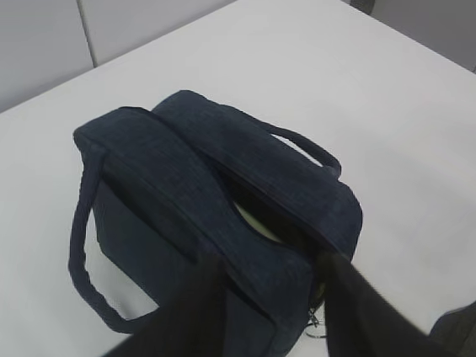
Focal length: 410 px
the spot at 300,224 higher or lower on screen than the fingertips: higher
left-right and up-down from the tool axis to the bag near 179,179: 66 millimeters left, 29 millimeters down
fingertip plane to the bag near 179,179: 168 millimeters
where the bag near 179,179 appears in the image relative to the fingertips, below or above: above
